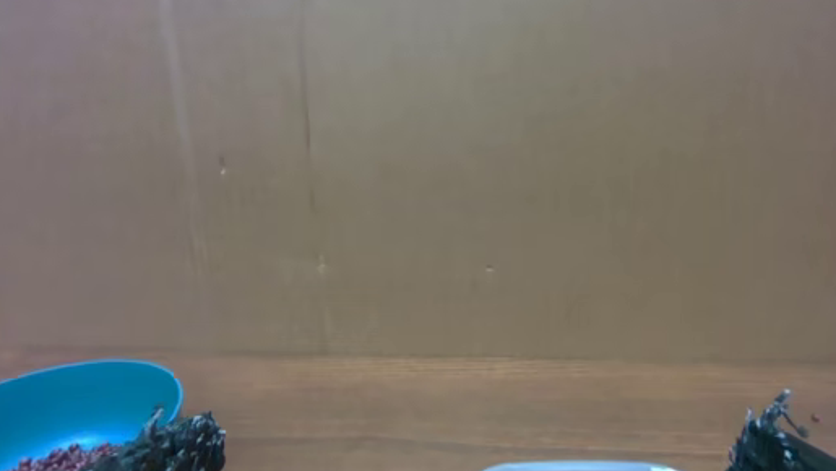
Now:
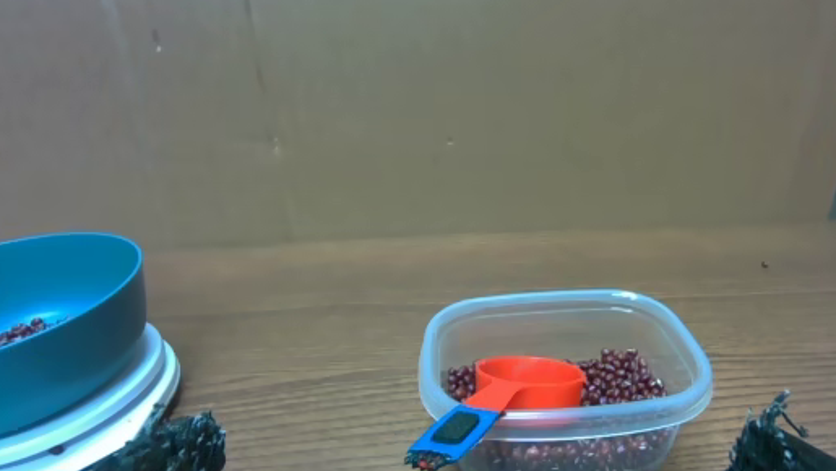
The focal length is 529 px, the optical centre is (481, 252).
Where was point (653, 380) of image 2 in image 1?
out of view
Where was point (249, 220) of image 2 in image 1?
[287, 332]
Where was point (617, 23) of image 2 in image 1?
[658, 165]
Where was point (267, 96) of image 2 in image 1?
[316, 219]
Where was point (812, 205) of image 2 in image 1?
out of view
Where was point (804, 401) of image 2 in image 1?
out of view
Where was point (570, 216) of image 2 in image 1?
[607, 346]
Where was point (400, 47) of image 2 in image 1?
[446, 180]
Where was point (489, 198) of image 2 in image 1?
[525, 325]
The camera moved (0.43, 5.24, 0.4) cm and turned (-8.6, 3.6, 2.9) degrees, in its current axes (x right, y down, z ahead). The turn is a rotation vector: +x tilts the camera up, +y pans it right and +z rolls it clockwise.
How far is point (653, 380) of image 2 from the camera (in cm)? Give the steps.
Same point in image 1: out of view, so can't triangulate
Estimated depth ~ 32.9 cm
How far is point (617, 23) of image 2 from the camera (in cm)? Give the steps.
Same point in image 1: (658, 165)
Lens distortion: small
With the camera's turn undone = (658, 165) rotated by (8.6, -3.6, -2.9) degrees = (621, 75)
Parallax in y = 75 - 23 = 52 px
Pixels from centre = 75 - 252 = -177 px
Depth = (focal length * move down - pixels from centre * move ahead) / parallax = (529 * 5.24 - (-177) * 0.4) / 52 = (2771.96 - (-70.8)) / 52 = 2842.76 / 52 = 54.7 cm
